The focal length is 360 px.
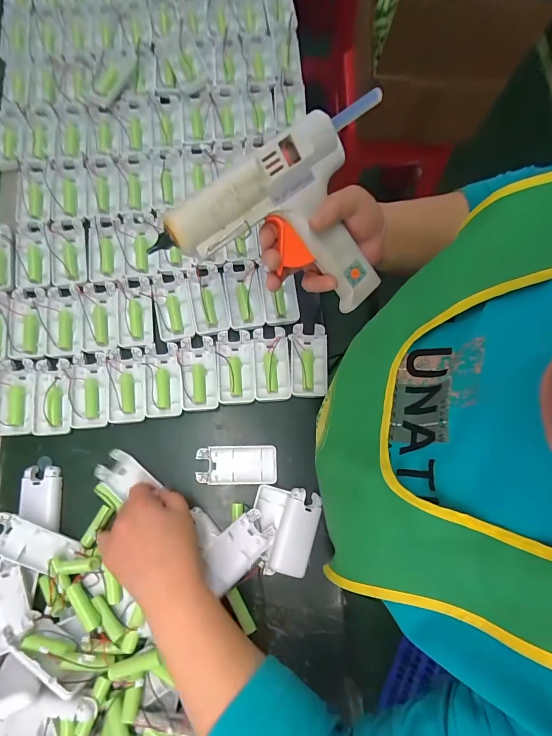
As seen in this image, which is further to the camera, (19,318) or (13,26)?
(13,26)

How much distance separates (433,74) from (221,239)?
0.837 meters

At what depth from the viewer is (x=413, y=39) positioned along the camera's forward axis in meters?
0.768

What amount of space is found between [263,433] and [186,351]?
14.6 cm

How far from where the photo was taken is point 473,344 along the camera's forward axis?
0.828ft

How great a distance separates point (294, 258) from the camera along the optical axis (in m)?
0.368

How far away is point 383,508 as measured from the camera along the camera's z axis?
10.14 inches

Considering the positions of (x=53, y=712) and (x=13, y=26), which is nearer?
(x=53, y=712)

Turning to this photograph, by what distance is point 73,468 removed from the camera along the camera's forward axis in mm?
408

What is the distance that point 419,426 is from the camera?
0.273 metres

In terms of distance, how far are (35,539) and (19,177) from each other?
0.484 meters

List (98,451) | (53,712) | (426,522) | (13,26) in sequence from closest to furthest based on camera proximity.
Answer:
(426,522), (53,712), (98,451), (13,26)

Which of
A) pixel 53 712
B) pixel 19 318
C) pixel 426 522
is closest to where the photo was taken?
pixel 426 522

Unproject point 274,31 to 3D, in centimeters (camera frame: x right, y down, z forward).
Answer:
(-0.6, -51.8, 65.7)

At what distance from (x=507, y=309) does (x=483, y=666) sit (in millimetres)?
213

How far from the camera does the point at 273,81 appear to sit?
24.55 inches

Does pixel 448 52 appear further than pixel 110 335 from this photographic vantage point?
Yes

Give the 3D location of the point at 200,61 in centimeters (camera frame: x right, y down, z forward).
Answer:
(-11.7, -44.5, 60.6)

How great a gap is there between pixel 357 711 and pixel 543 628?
0.274 metres

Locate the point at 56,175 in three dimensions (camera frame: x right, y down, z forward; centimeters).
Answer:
(-30.7, -25.7, 52.4)

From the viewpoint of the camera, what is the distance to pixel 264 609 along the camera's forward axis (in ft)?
1.191

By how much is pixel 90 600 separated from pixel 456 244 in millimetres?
467

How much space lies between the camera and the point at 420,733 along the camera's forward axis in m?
0.190
